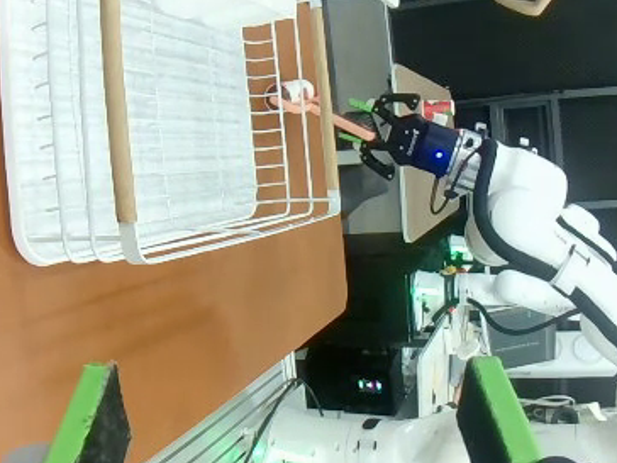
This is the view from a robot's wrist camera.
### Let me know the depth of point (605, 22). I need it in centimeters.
336.2 centimeters

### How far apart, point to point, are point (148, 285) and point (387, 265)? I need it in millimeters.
1524 millimeters

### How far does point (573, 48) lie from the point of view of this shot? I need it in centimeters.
346.7 centimeters

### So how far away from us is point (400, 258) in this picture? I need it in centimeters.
207.7 centimeters

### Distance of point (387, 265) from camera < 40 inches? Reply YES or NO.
NO

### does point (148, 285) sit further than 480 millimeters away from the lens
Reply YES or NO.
YES

